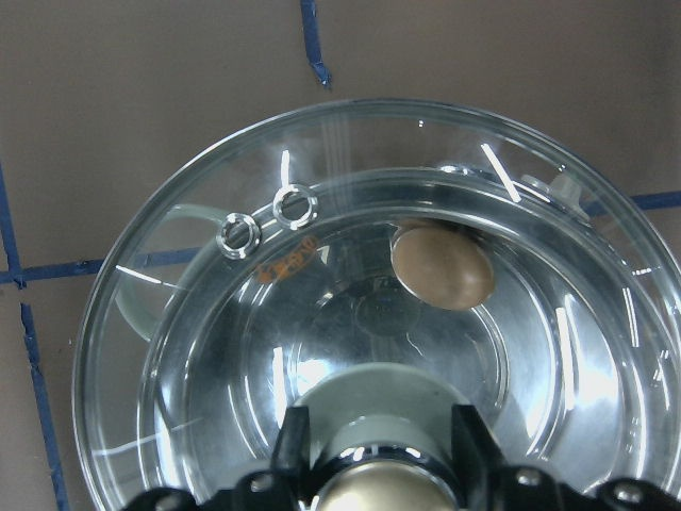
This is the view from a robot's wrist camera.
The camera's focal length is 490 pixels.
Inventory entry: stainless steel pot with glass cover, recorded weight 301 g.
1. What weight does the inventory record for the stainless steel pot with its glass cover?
The recorded weight is 301 g.
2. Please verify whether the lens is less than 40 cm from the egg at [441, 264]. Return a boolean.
True
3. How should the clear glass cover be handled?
Hold it firmly by its knob and set it down gently so the glass doesn't chip.
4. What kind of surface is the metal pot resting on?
A brownish-grey surface with blue tape lines
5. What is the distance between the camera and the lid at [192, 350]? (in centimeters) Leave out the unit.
22.6
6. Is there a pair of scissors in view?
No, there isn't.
